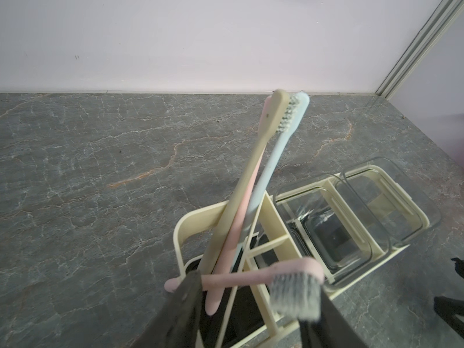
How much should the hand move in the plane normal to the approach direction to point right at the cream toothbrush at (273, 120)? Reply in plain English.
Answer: In the gripper frame, pointing the fingers straight at the cream toothbrush at (273, 120) calls for a shift of 0.016 m right and 0.063 m up.
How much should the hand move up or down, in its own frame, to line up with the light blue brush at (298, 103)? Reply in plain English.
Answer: The TCP, moving up or down in the end effector's frame to center on the light blue brush at (298, 103), needs to go 0.071 m up.
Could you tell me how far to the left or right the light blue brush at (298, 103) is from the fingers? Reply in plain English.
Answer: With respect to the gripper tips, the lateral displacement of the light blue brush at (298, 103) is 0.030 m right.
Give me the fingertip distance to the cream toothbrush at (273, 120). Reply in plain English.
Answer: Distance from the fingertips to the cream toothbrush at (273, 120): 0.079 m.
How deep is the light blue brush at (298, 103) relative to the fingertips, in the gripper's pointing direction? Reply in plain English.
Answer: The forward offset of the light blue brush at (298, 103) from the gripper's fingertips along the tool axis is 0.048 m.
